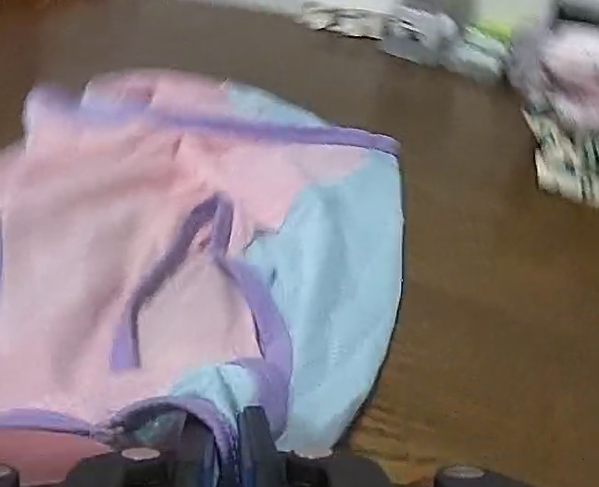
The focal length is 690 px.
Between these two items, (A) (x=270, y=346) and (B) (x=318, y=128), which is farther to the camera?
(B) (x=318, y=128)

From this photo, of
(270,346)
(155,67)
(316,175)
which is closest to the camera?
(270,346)

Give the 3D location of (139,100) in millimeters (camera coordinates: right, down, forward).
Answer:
(-111, -101, 467)

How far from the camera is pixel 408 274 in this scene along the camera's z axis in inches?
13.69

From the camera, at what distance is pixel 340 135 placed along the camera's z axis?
0.45 m

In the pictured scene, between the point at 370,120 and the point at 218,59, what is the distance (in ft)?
0.58

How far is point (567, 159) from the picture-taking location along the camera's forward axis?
462 mm

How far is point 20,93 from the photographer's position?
51.8 cm

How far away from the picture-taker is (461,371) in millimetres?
288

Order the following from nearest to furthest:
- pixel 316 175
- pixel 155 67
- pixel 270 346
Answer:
1. pixel 270 346
2. pixel 316 175
3. pixel 155 67

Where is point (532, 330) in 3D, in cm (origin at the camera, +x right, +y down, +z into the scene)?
(11.3, 4.1, 31.9)

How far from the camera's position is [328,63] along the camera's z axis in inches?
25.09

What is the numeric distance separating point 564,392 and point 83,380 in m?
0.20

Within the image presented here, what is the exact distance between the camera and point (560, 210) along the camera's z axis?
1.402 ft

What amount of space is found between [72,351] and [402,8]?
1.798ft

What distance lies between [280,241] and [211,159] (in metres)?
0.09

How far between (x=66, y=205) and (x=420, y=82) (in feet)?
1.23

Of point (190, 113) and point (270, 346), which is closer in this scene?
point (270, 346)

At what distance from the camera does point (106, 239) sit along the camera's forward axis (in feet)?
1.09

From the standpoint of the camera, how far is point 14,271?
0.992 feet

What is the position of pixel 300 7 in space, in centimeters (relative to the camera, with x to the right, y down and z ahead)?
(0.5, -28.4, 80.1)

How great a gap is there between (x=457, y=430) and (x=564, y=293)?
0.13m
